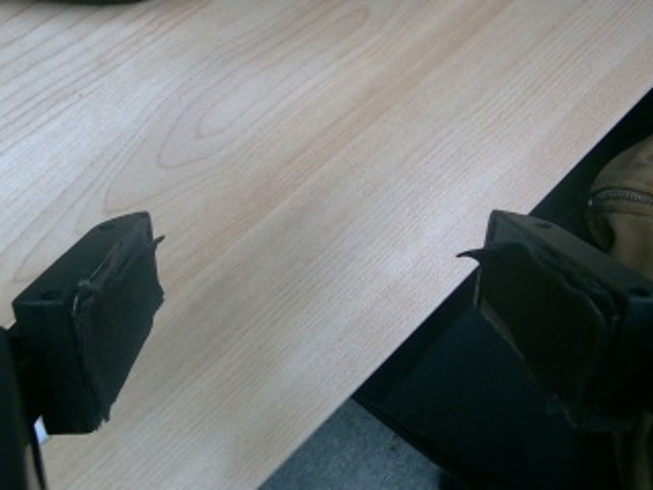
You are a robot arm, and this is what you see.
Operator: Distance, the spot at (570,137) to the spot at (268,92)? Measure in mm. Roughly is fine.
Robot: Estimated: 154 millimetres.
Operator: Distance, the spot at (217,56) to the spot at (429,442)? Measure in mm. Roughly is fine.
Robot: Estimated: 314 millimetres.
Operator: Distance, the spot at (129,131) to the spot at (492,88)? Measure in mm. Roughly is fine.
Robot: Estimated: 176 millimetres.
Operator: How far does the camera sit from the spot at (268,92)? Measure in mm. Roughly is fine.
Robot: Estimated at 202 millimetres.
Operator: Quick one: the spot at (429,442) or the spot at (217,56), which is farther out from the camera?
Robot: the spot at (429,442)
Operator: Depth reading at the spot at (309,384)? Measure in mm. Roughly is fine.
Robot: About 191 millimetres from the camera.
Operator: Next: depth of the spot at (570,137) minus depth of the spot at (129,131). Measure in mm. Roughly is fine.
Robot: By about 50 millimetres.
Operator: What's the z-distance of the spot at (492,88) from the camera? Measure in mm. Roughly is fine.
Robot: 228 millimetres from the camera.
